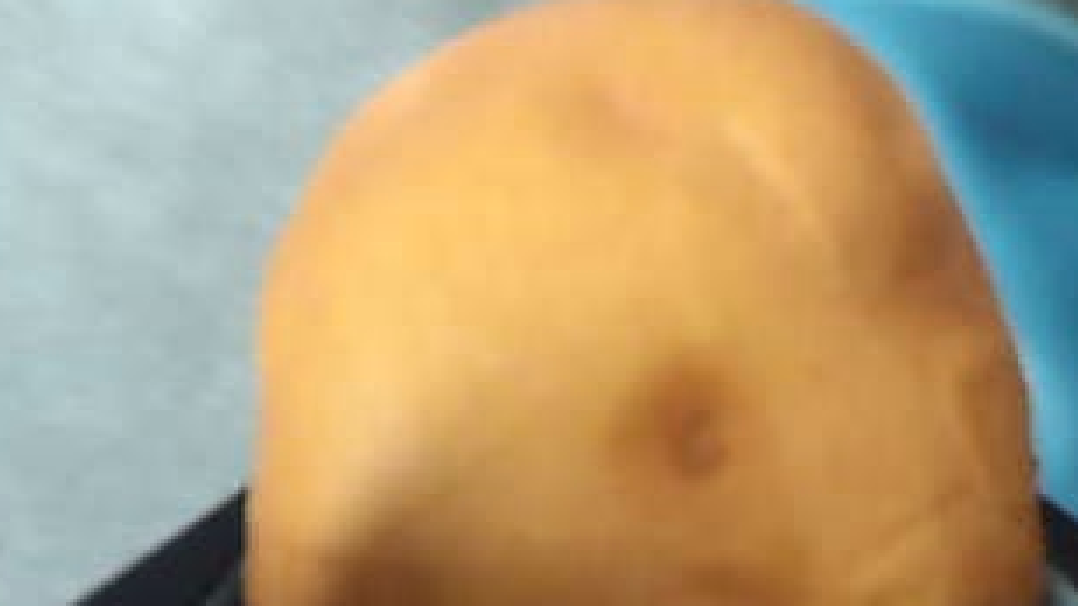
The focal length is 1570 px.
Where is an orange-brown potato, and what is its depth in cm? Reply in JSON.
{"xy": [645, 555], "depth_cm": 9.0}
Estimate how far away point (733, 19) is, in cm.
10.6
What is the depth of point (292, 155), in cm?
26.5
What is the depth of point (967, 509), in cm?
9.7
